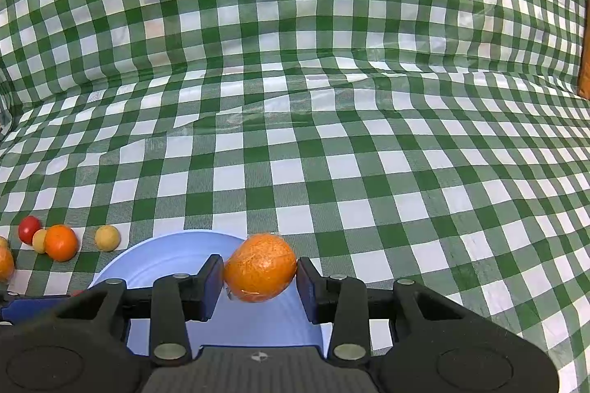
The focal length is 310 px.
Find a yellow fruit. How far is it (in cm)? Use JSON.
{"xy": [107, 237], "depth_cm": 27.4}
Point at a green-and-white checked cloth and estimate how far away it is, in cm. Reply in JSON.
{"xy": [364, 91], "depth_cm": 39.4}
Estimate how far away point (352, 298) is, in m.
0.08
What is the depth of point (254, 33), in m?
0.45
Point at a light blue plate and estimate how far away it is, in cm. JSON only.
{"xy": [278, 322], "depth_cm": 22.1}
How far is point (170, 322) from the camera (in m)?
0.07
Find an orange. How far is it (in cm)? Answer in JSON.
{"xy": [259, 270], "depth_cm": 13.1}
